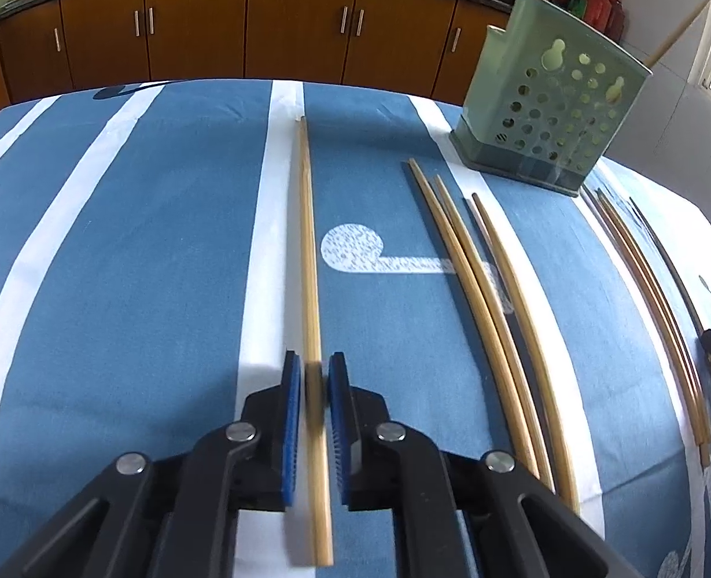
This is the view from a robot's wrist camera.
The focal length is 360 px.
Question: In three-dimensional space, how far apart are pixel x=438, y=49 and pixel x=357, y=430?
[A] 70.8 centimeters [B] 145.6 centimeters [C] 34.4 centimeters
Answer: [B] 145.6 centimeters

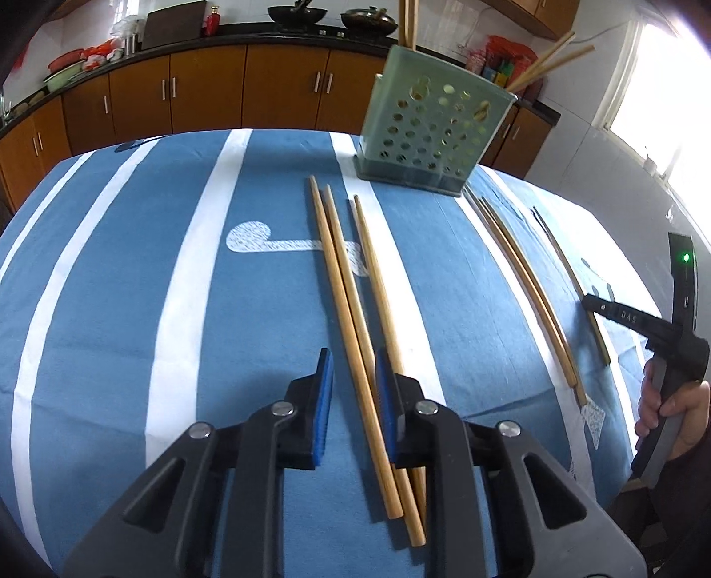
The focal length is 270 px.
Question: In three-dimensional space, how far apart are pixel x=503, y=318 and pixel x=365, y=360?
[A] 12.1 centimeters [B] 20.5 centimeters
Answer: [A] 12.1 centimeters

